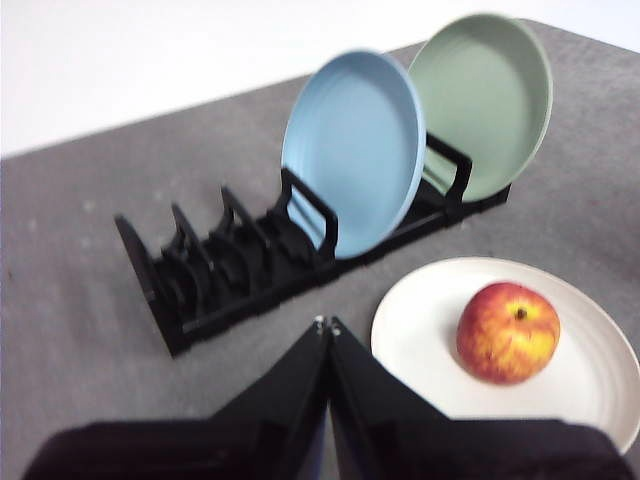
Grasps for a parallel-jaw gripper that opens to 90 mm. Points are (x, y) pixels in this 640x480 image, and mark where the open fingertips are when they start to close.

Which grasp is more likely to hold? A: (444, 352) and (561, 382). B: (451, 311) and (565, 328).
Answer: B

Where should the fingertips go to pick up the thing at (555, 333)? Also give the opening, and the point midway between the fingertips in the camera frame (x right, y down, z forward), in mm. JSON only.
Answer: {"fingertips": [[449, 313], [568, 358]], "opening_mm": 90, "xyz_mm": [139, 73, 354]}

